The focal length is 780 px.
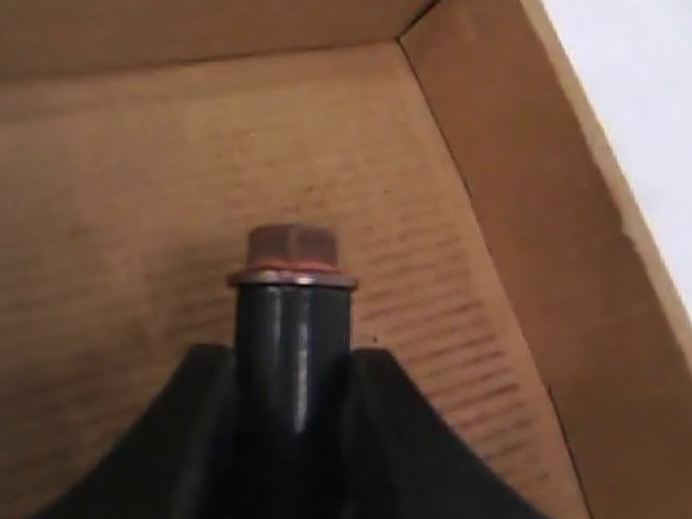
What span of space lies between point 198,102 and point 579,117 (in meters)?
0.087

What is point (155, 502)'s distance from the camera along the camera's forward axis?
76 millimetres

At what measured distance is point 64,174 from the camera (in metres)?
0.167

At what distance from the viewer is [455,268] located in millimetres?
202

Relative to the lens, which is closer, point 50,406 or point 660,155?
point 50,406

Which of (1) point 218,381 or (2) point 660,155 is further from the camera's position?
(2) point 660,155

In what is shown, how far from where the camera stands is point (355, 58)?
0.680ft

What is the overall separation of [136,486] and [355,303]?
11.2 centimetres

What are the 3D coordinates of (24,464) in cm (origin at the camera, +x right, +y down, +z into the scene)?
(-6.1, 3.8, 14.8)

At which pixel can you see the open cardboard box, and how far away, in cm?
(536, 247), 18.4 cm

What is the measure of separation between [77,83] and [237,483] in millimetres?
106

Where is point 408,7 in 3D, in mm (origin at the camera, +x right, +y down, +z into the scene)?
(15, -63, 193)

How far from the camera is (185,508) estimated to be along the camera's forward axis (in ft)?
0.253

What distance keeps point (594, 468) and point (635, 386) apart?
0.079 ft

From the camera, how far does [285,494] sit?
4.25 inches

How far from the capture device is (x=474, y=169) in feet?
0.634

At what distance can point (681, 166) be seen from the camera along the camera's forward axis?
25.3 centimetres

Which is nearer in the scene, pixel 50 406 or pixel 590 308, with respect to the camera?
pixel 50 406
